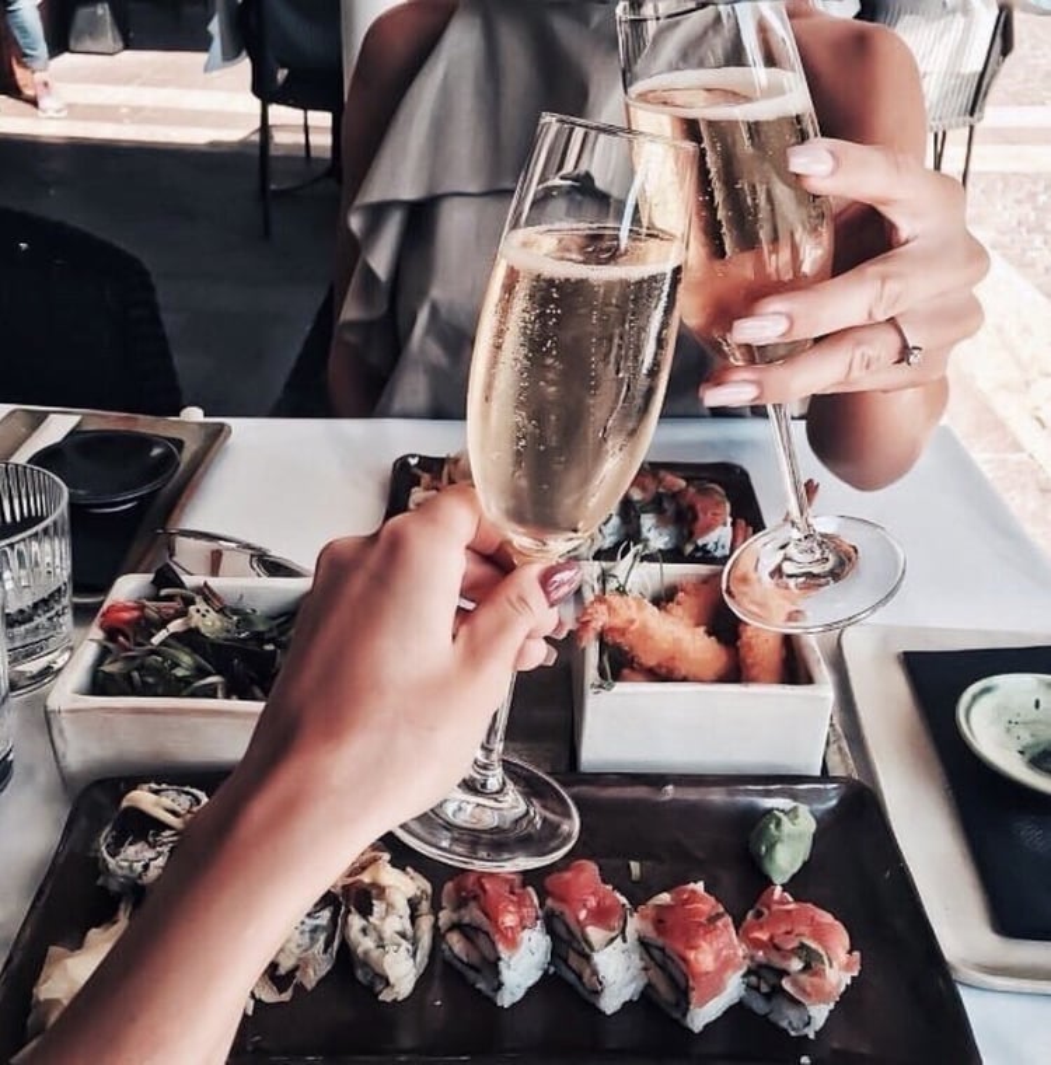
The white ceramic bowl near (x=154, y=719) appears at a camera distance of 79.2cm.
Measured in 3D, the distance from the black rectangular plate near (x=687, y=471) to the tempura shrimp near (x=657, y=639) is 22.0cm.
The direct distance between the white ceramic bowl near (x=154, y=719) and the sushi roll near (x=795, y=962) works out to 26.4cm.
In camera coordinates, the sushi roll near (x=795, y=962) has a depth of 72.1cm.
Relative to the camera, the tempura shrimp near (x=657, y=639) sits at a depth of 83.1cm.
The camera depth at the black rectangular plate near (x=687, y=471) is 103.6cm.
The camera sees the spot at (x=301, y=540) at a depth of 100.0cm.
The spot at (x=833, y=607) sits 89.8cm from the camera.
